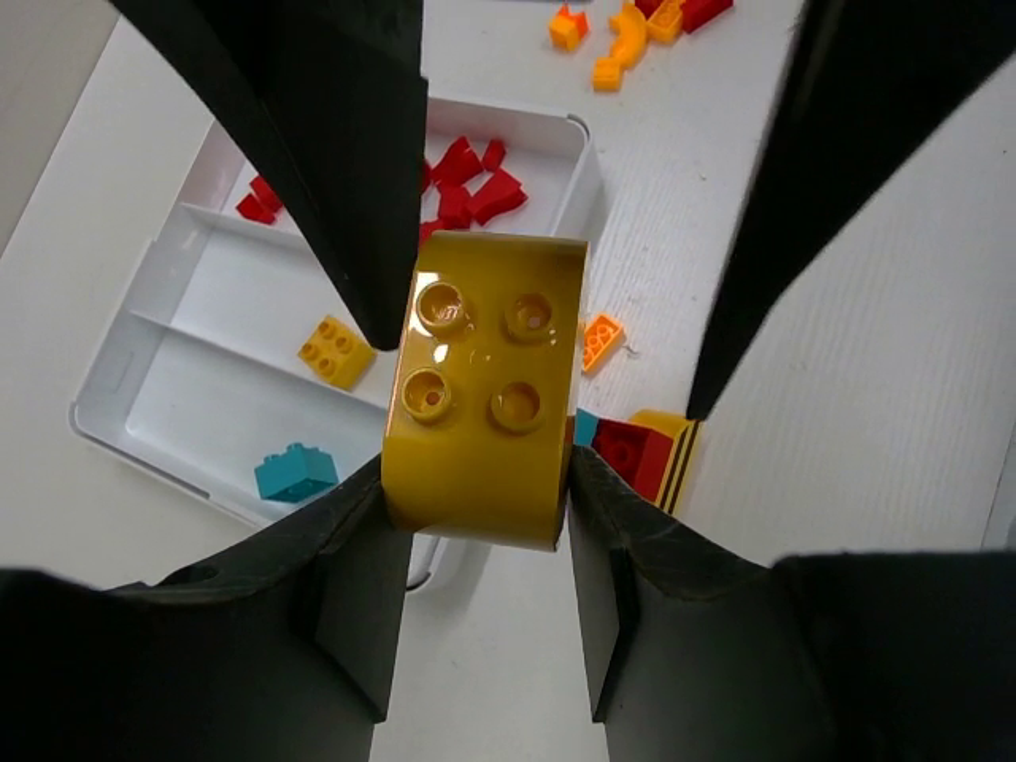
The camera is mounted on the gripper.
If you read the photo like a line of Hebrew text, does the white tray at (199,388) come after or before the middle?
after
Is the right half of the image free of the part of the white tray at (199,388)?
yes
